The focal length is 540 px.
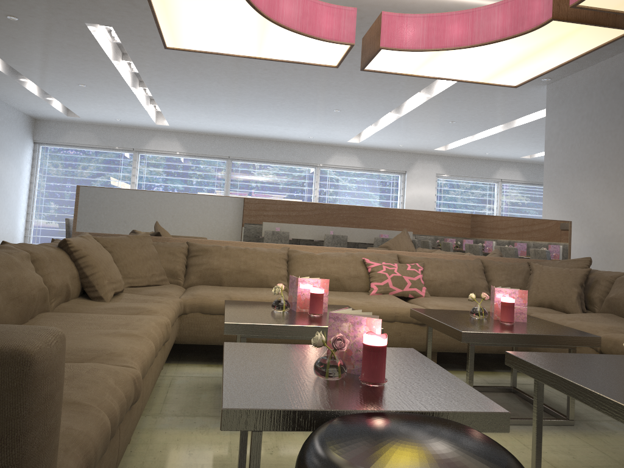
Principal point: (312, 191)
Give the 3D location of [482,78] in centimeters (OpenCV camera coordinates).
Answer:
(116, -77, 367)

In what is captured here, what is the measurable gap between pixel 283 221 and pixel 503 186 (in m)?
8.56

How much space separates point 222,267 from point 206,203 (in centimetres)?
57

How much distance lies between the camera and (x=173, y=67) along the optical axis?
599cm

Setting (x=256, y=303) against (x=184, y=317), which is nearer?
(x=256, y=303)

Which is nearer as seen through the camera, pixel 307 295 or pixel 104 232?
pixel 307 295

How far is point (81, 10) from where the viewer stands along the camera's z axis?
4.49 m

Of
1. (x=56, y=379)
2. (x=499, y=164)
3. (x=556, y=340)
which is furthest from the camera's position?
(x=499, y=164)

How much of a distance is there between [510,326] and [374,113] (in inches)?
210

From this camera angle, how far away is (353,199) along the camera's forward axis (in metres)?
10.8

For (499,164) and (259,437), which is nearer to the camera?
(259,437)

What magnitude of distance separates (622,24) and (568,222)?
2030mm

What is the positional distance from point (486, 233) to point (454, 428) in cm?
336

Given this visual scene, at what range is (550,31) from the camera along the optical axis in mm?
2790

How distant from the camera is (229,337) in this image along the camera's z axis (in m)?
3.01

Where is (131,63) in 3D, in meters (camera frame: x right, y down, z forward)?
(-2.25, -1.59, 6.72)

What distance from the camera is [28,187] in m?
9.79

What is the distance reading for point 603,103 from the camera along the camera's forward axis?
483 cm

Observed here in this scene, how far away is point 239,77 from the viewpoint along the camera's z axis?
6187 millimetres

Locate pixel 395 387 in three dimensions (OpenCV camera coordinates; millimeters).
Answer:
(215, 502, 1383)

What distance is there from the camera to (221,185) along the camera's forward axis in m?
10.5

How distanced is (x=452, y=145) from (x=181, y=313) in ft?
26.3

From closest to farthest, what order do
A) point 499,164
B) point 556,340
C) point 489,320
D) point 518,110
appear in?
point 556,340
point 489,320
point 518,110
point 499,164
